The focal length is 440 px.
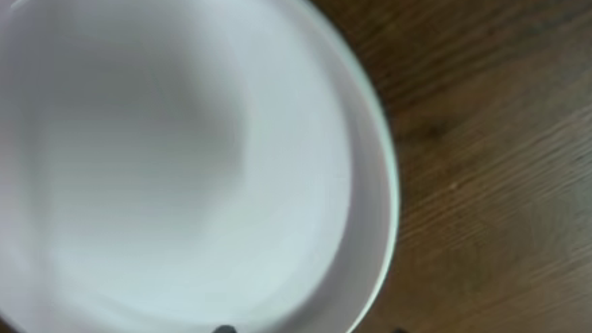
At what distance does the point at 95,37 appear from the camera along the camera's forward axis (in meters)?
0.183

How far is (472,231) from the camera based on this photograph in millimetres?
173

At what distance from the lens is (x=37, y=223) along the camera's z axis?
209mm

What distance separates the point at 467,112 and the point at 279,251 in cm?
9.5

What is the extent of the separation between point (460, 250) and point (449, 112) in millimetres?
58

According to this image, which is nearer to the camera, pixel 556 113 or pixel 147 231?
pixel 556 113

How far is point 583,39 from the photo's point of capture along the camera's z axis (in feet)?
0.474

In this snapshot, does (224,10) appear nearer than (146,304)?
Yes

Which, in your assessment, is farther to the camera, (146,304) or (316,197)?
(146,304)

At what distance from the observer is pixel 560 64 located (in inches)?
5.83

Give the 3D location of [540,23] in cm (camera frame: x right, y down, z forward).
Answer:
(8.2, -4.8, 14.6)

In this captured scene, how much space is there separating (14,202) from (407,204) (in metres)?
0.177

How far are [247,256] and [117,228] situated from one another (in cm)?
6.6

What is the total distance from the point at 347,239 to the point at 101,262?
0.125 metres

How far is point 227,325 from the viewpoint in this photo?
200 millimetres

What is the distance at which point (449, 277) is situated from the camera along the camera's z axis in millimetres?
181

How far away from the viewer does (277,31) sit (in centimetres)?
15.7

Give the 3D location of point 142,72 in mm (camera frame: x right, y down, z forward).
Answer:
(-63, -39, 184)

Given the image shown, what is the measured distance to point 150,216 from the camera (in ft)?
0.658

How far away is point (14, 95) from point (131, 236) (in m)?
0.078

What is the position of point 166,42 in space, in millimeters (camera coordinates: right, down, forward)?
(-51, -49, 176)
